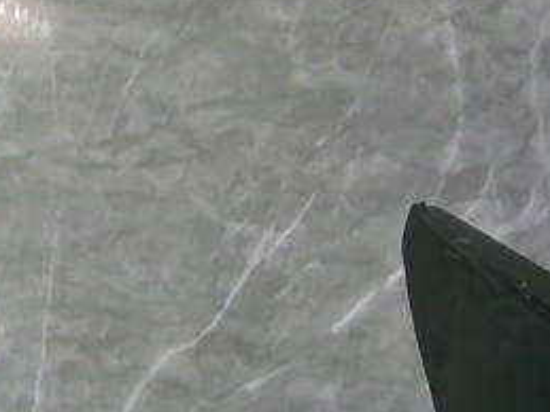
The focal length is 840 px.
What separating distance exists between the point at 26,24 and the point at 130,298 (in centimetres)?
12.6

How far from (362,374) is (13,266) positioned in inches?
6.11

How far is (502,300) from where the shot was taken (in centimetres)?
10.8

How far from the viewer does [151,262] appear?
0.357 m

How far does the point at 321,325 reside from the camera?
1.196 ft

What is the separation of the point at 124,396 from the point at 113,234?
2.70 inches

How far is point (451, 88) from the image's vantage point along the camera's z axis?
36.3 cm

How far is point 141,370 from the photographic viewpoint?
0.360 meters

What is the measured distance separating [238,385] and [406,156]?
0.121 metres

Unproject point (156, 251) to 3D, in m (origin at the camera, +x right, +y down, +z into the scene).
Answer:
(-0.051, 0.019, 0.357)

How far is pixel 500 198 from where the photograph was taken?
36.7 cm

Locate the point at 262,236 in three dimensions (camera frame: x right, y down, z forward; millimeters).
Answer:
(-6, 13, 360)

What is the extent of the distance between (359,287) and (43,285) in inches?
5.31

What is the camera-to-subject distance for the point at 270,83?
0.357m

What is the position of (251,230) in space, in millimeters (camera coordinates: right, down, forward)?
(-11, 10, 360)

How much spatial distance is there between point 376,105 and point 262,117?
49 mm

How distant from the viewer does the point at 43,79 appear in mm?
349

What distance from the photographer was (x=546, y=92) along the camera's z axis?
1.201 ft
